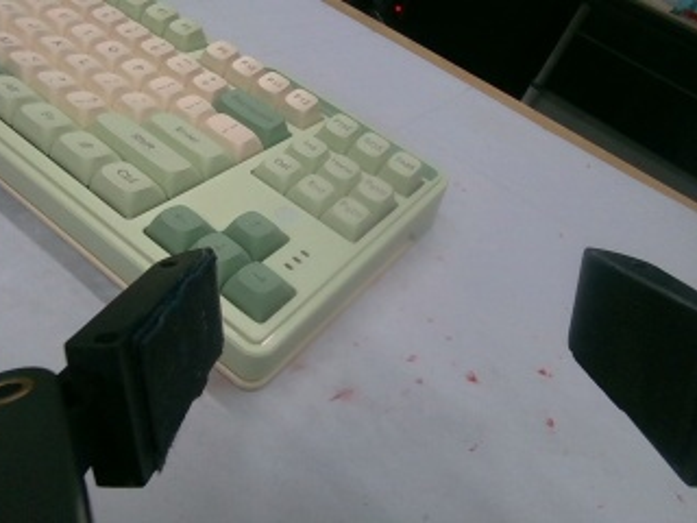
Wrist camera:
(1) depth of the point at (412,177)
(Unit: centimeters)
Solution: It's 22.7 centimeters away.
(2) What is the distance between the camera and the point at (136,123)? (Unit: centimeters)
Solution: Roughly 20.9 centimeters from the viewpoint.
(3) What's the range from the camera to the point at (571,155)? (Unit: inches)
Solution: 16.1 inches from the camera.
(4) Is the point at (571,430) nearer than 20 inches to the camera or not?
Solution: Yes
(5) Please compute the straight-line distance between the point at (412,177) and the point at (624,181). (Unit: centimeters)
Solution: Roughly 28.0 centimeters.
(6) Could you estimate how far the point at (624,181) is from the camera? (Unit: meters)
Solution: 0.408 meters.
